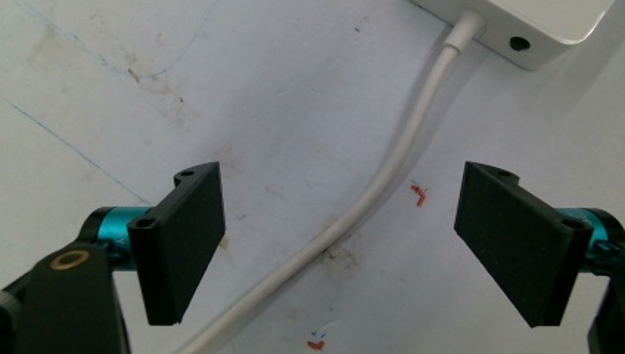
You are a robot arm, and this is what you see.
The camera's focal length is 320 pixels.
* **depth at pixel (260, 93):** 177 millimetres
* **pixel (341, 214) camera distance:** 171 millimetres
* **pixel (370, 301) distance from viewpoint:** 169 millimetres
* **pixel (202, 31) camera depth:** 181 millimetres
